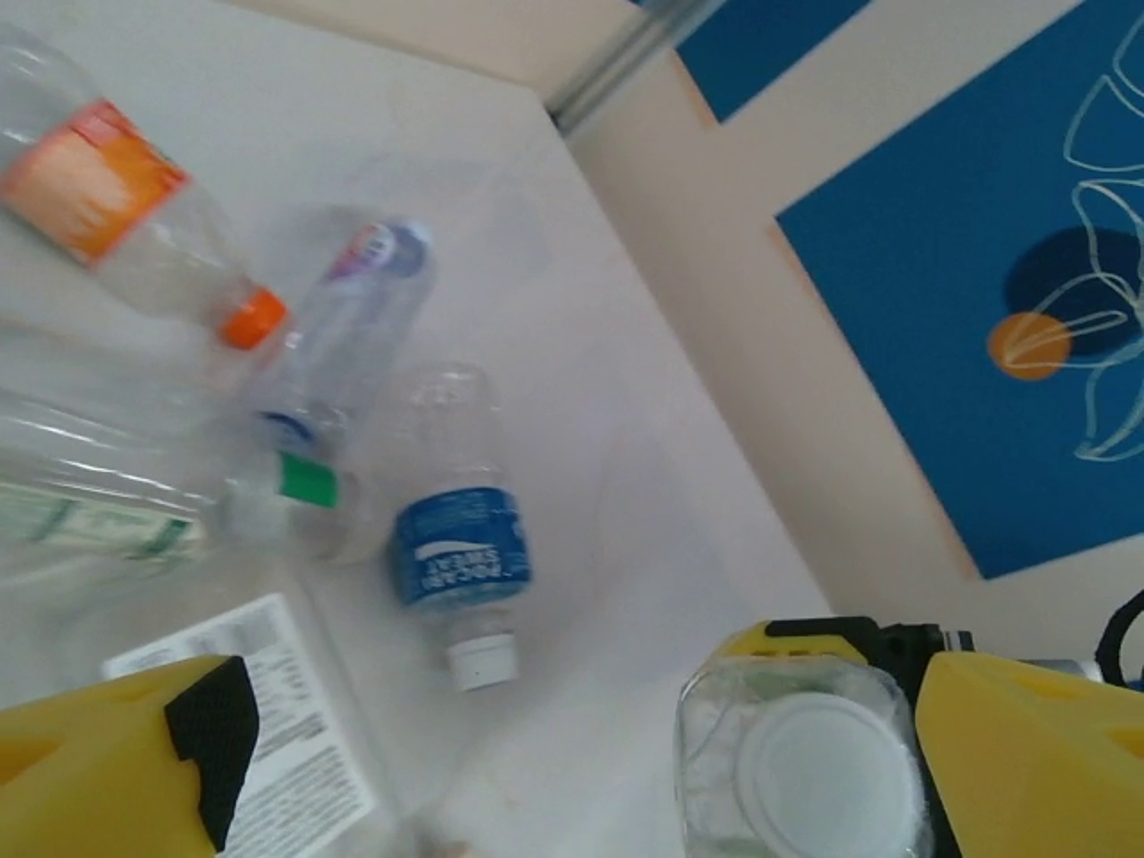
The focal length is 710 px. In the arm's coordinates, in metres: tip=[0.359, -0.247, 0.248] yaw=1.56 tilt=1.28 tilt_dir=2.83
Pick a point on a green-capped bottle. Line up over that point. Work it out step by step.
Green-capped bottle: pixel (108, 510)
Spot straight below the gripper: below the picture
Offset right in the picture ≈ -0.045 m
Offset up in the picture ≈ 0.094 m
Picture right, in the arm's axes = (cos(yaw), sin(yaw)) = (cos(1.56), sin(1.56)) = (0.011, 1.000)
Picture up, in the arm's axes = (-sin(yaw), cos(yaw)) = (-1.000, 0.011)
Move = offset right × picture right + offset up × picture up = -0.045 × (0.011, 1.000) + 0.094 × (-1.000, 0.011) = (-0.094, -0.044) m
Target = tip + move = (0.359, -0.247) + (-0.094, -0.044) = (0.265, -0.291) m
Length of the move = √((-0.094)² + (-0.044)²) = 0.104 m
Lined up to begin with (within 0.02 m)? 0.104 ≥ 0.02, so no
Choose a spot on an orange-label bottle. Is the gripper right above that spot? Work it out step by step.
Orange-label bottle: pixel (99, 179)
Spot straight below the gripper: below the picture
Offset right in the picture ≈ -0.101 m
Offset up in the picture ≈ 0.223 m
Picture right, in the arm's axes = (cos(yaw), sin(yaw)) = (cos(1.56), sin(1.56)) = (0.011, 1.000)
Picture up, in the arm's axes = (-sin(yaw), cos(yaw)) = (-1.000, 0.011)
Move = offset right × picture right + offset up × picture up = -0.101 × (0.011, 1.000) + 0.223 × (-1.000, 0.011) = (-0.224, -0.099) m
Target = tip + move = (0.359, -0.247) + (-0.224, -0.099) = (0.135, -0.346) m
Length of the move = √((-0.224)² + (-0.099)²) = 0.245 m
Lined up (within 0.02 m)? 0.245 ≥ 0.02, so no
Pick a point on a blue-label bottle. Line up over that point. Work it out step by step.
Blue-label bottle: pixel (460, 546)
Spot straight below the gripper: below the picture
Offset right in the picture ≈ 0.088 m
Offset up in the picture ≈ 0.131 m
Picture right, in the arm's axes = (cos(yaw), sin(yaw)) = (cos(1.56), sin(1.56)) = (0.011, 1.000)
Picture up, in the arm's axes = (-sin(yaw), cos(yaw)) = (-1.000, 0.011)
Move = offset right × picture right + offset up × picture up = 0.088 × (0.011, 1.000) + 0.131 × (-1.000, 0.011) = (-0.130, 0.089) m
Target = tip + move = (0.359, -0.247) + (-0.130, 0.089) = (0.229, -0.158) m
Length of the move = √((-0.130)² + 0.089²) = 0.158 m
Lined up to begin with (within 0.02 m)? 0.158 ≥ 0.02, so no
